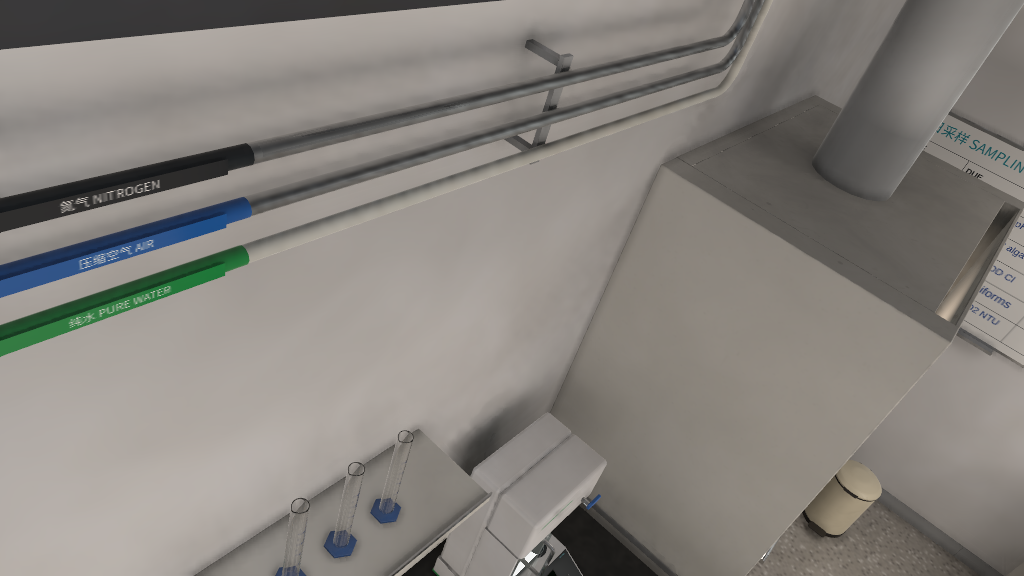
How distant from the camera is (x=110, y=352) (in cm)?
86.9

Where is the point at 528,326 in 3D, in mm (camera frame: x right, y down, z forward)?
(43, 100, 1883)

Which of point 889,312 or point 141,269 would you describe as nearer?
point 141,269

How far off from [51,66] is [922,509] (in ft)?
15.019

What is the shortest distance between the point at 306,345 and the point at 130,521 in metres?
0.364

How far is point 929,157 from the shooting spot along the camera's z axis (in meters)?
2.542

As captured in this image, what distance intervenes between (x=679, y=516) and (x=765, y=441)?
18.07 inches

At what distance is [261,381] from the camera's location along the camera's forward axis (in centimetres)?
113.6

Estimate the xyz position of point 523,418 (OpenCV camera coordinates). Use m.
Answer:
(0.037, 0.421, 2.336)

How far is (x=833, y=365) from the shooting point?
1.804 metres

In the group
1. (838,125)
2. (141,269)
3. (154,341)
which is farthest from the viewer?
(838,125)

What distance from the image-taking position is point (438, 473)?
5.380ft

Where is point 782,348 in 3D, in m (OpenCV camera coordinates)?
(0.701, 0.157, 1.877)

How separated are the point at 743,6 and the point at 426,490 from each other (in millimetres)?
1228

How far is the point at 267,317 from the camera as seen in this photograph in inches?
41.52

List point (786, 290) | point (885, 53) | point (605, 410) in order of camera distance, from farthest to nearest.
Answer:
point (605, 410) > point (885, 53) > point (786, 290)

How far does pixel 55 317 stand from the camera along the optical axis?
665 mm

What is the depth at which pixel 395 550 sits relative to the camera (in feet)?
4.820

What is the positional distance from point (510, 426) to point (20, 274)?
69.88 inches

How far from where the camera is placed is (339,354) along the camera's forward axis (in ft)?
4.144

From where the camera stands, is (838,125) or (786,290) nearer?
(786,290)

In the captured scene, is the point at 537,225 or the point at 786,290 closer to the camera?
the point at 537,225

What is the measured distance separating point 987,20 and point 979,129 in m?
1.739
